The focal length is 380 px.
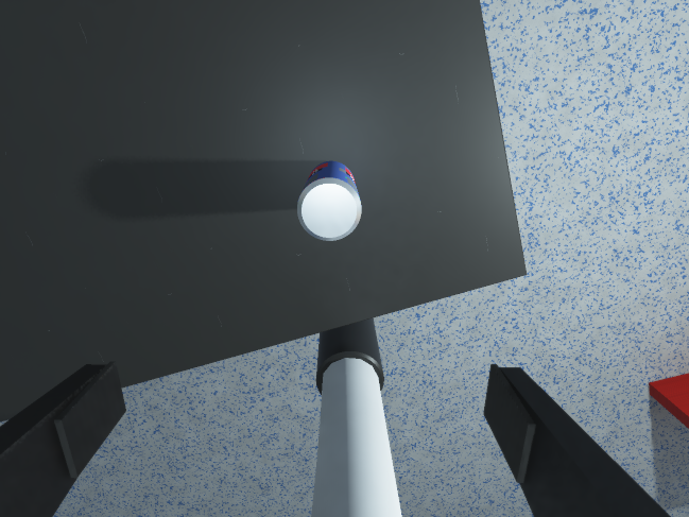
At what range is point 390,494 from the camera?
1.015 ft

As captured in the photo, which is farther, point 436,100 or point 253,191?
point 253,191

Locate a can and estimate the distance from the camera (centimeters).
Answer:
(329, 202), 30.6 centimeters

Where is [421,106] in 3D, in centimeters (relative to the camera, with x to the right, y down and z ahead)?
(8.3, -16.3, 40.8)

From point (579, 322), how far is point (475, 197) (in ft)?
3.418

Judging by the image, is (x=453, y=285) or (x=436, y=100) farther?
(x=453, y=285)

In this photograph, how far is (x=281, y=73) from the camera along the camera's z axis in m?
0.393

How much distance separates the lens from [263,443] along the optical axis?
4.602 feet

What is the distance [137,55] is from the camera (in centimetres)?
38.4

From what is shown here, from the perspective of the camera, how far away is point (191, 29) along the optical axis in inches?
14.84

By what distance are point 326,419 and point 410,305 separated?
174mm

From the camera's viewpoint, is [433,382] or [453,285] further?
[433,382]

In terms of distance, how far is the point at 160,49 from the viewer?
0.383 metres

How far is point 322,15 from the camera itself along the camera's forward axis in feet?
1.233

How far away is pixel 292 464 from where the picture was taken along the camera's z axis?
1.440 m

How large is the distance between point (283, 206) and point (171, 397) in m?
1.166

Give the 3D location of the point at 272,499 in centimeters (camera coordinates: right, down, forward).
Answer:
(-28.1, 93.5, 150.1)

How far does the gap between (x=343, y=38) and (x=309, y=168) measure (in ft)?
0.443
